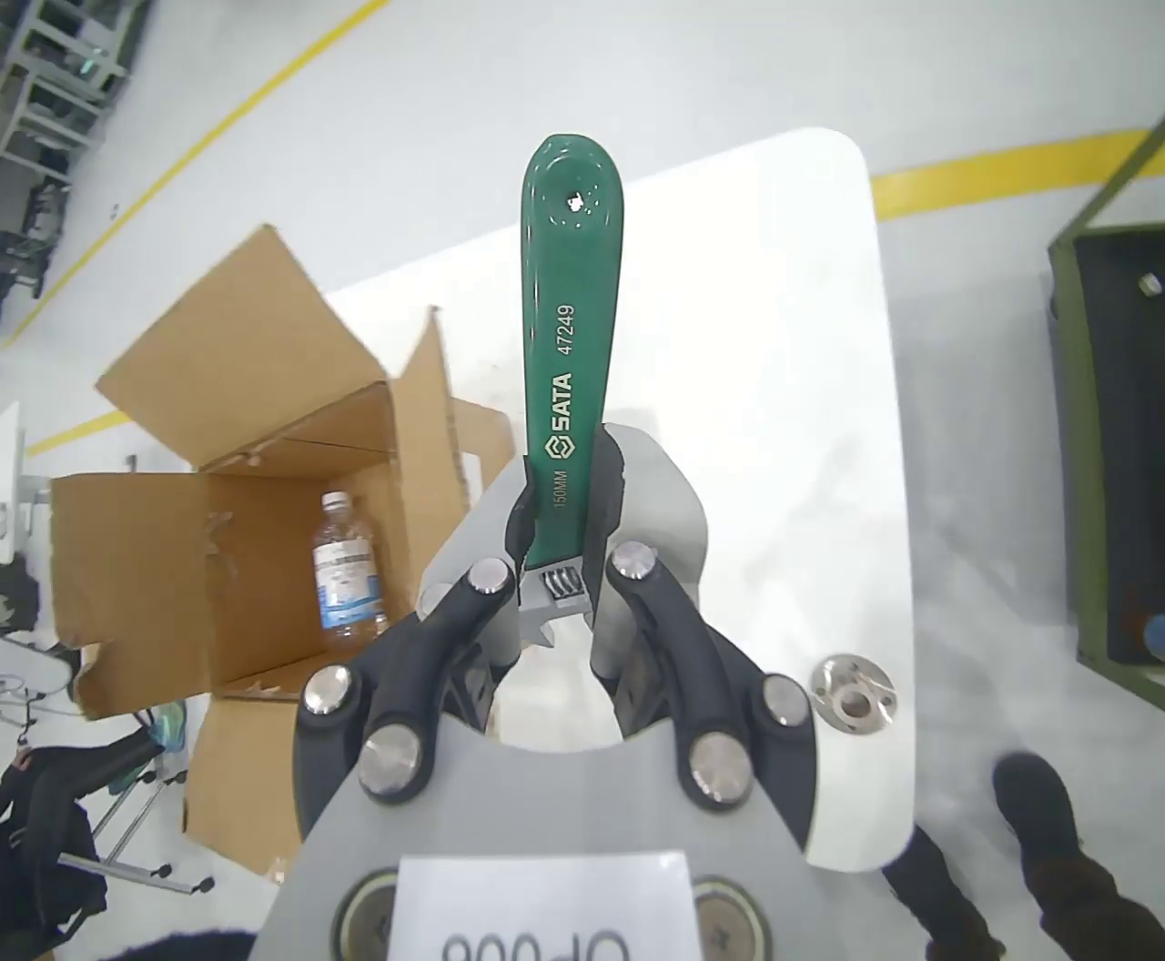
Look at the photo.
Q: Swinging the camera left or right: which one points it more away from the round metal flange at [856, 699]?
A: Left.
Q: Which wording, farther from or closer to, turns 'the round metal flange at [856, 699] is ___ the lens than the bottle at [353, 619]' into an incorrect statement?
A: Farther from.
Q: If you counted objects on each side of the photo's vertical midline, which side's count, right or left, would include the bottle at [353, 619]?
A: Left.
Q: If the arm picks up objects in order from the right of the image to the left, which does it grab first, the bottle at [353, 619] or the green-handled wrench at [572, 191]?
A: The green-handled wrench.
Q: From the camera's view, which of right or left makes the statement 'the round metal flange at [856, 699] lies to the ___ of the green-handled wrench at [572, 191]' true?
A: Right.
Q: Discarding the one that sits lower in the picture, which of the round metal flange at [856, 699] or the green-handled wrench at [572, 191] is kept?
A: The green-handled wrench.
